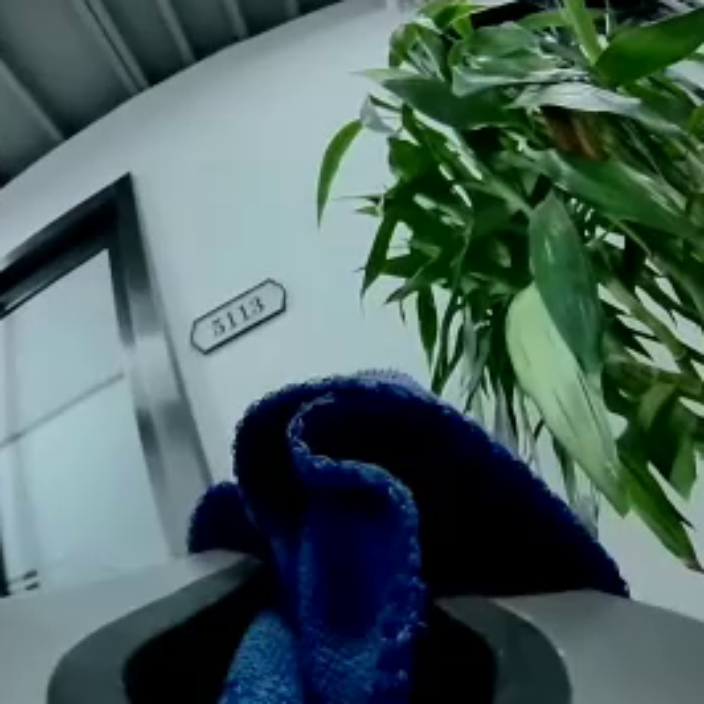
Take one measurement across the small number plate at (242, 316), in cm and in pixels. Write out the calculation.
Real size ≈ 27.5 cm
Opposite edges: (191, 344), (285, 290)
Apparent size = √((285 - 191)² + (344 - 290)²) = 108 px
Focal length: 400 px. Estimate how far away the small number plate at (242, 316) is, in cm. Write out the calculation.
Distance from the camera = focal length × real size / apparent size = 400 × 27.5 / 108 = 101.9 cm
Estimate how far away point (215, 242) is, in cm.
112.2
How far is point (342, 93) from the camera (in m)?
1.316
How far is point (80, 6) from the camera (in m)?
1.308
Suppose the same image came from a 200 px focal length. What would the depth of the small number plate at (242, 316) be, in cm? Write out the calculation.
Distance from the camera = focal length × real size / apparent size = 200 × 27.5 / 108 = 50.9 cm
